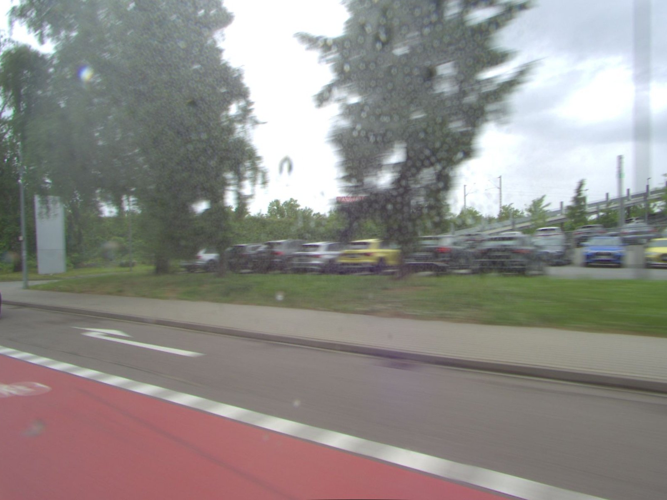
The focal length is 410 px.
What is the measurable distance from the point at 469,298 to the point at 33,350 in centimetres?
831

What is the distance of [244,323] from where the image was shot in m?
9.10

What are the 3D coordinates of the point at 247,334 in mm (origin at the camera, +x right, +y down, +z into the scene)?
(-1718, 1646, 8325)

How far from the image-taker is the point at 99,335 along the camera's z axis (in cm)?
863

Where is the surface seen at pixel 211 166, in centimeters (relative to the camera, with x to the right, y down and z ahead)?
(-418, -276, 1438)

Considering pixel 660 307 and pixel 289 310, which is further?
pixel 289 310

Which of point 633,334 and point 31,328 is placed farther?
point 31,328

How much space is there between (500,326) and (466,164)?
4535 millimetres

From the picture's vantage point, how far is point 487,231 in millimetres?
57505

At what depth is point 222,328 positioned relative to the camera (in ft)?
28.9

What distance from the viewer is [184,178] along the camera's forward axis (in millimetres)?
13743

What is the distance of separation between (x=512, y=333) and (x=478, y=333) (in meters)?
0.56

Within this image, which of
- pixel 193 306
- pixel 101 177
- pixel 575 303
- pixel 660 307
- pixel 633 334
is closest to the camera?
pixel 633 334

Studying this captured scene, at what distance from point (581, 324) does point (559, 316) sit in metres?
0.42

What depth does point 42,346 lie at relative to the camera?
757 centimetres

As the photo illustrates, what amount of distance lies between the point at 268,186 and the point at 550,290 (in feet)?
57.7

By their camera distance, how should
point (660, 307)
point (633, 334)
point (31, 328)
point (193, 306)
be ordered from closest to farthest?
point (633, 334), point (660, 307), point (31, 328), point (193, 306)

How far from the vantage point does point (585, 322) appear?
705 cm

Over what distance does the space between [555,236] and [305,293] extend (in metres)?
21.7

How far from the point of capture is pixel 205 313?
1066cm

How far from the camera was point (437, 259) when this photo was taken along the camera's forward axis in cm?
1376

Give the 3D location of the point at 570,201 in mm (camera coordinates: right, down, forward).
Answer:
(21684, -4223, 36243)

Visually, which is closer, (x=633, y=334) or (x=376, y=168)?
(x=633, y=334)
